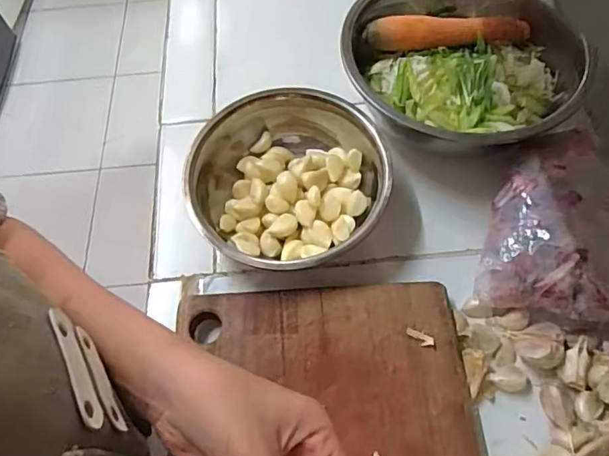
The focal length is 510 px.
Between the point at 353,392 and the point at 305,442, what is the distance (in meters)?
0.127

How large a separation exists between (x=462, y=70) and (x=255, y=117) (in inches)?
8.14

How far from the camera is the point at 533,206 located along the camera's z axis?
42.3 centimetres

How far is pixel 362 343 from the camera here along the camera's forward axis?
1.377 feet

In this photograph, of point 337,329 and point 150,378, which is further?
point 337,329

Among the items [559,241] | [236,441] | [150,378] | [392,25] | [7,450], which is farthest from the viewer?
[392,25]

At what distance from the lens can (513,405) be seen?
1.376 feet

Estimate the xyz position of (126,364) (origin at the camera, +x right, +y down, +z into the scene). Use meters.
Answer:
(-0.102, 0.077, 0.300)

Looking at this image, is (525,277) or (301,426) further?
(525,277)

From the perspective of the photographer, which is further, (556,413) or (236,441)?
(556,413)

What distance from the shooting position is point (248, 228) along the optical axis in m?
0.478

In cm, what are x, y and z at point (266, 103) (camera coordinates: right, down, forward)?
(-3.8, -12.5, 50.1)

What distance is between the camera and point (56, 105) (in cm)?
195.7

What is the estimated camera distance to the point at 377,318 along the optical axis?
0.427m

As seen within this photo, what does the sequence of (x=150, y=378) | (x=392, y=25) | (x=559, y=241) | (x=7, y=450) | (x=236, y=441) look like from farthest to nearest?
(x=392, y=25), (x=559, y=241), (x=150, y=378), (x=236, y=441), (x=7, y=450)

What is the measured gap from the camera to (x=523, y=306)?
0.424 m

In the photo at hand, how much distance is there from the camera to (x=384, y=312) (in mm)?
429

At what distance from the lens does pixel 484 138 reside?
0.432 m

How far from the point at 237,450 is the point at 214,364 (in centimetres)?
4.8

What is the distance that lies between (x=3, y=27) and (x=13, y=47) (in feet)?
0.268

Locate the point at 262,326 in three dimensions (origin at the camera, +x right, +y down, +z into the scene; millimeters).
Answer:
(-35, 79, 429)

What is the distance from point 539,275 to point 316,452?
23.1 centimetres

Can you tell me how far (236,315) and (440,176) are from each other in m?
0.243
